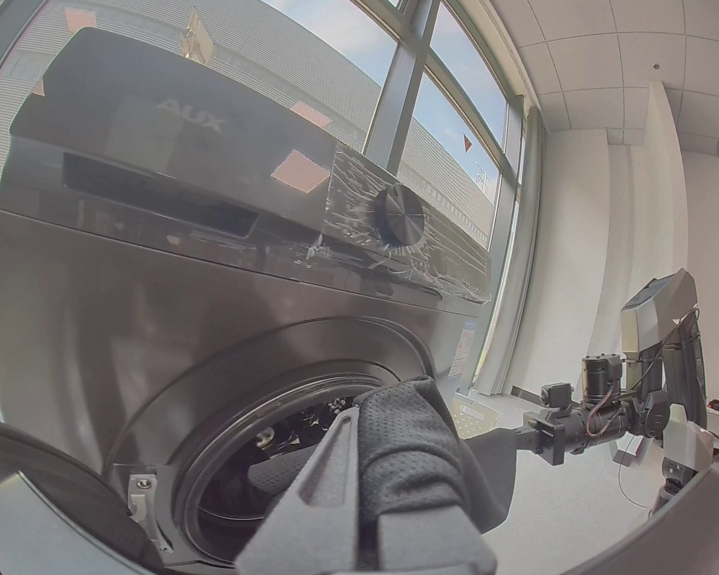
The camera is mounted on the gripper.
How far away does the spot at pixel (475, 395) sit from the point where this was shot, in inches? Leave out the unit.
77.4

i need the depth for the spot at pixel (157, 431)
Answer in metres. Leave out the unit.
0.137

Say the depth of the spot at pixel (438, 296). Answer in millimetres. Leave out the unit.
318

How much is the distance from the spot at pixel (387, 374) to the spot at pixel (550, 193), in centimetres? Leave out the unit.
267.9

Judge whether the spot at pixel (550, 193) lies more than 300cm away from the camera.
no

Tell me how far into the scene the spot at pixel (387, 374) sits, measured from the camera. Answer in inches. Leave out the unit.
11.9

